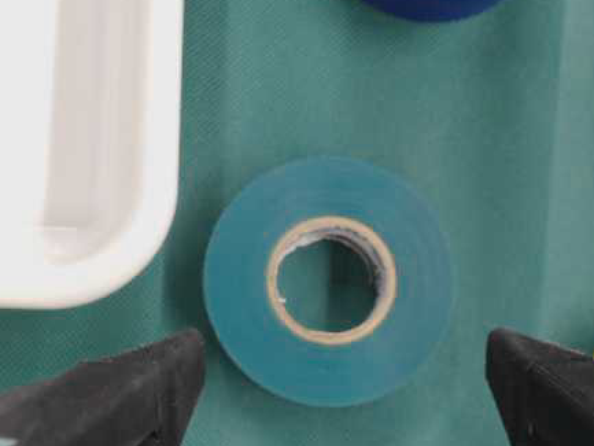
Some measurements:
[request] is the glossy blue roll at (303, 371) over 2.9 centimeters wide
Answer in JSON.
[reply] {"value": true}
